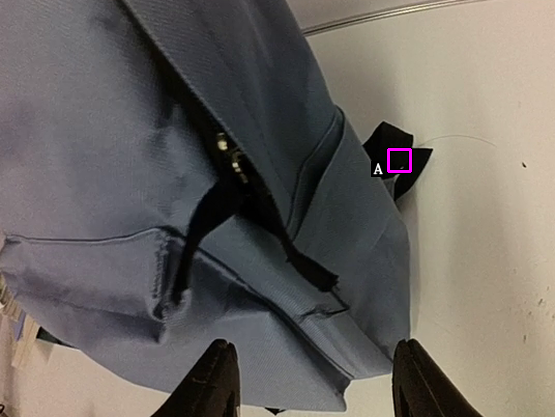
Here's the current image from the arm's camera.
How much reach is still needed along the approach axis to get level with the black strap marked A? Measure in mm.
262mm
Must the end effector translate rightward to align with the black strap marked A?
yes
